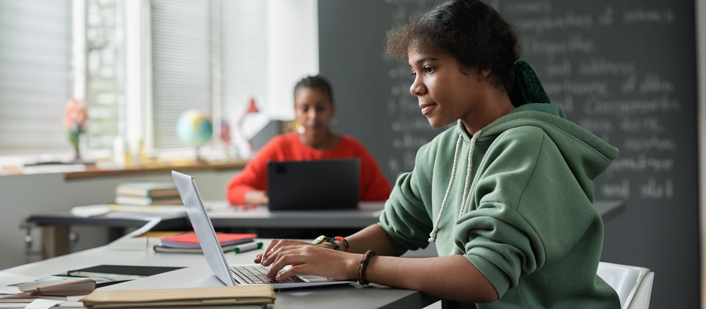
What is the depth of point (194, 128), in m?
4.27
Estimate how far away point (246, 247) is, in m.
1.68
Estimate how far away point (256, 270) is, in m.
1.19
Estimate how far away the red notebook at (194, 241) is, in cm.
171.3
